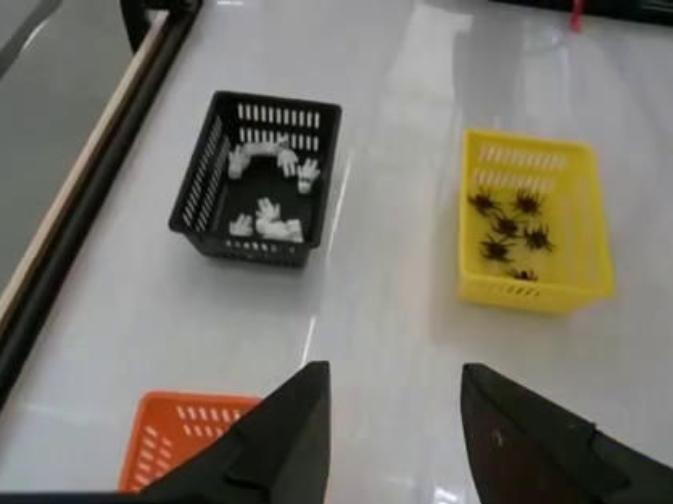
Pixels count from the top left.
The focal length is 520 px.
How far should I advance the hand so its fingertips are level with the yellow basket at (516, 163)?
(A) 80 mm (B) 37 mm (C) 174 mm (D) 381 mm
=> (D)
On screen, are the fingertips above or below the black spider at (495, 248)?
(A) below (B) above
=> (A)
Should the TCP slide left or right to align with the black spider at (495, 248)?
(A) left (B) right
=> (B)
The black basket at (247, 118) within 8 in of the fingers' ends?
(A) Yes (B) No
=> (B)
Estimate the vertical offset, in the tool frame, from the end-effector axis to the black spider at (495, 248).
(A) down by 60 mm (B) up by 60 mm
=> (A)
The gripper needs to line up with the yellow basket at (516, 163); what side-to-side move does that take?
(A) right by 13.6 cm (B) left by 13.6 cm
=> (A)
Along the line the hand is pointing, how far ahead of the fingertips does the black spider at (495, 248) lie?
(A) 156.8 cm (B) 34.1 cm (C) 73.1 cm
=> (B)
